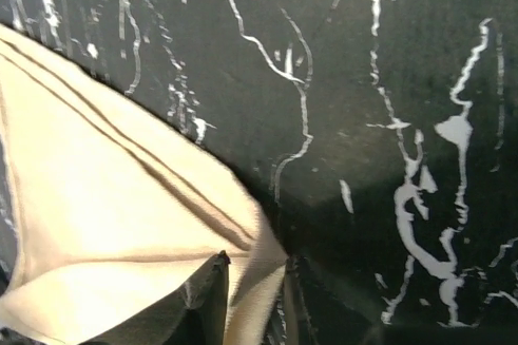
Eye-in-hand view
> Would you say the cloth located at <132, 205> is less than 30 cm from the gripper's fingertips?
Yes
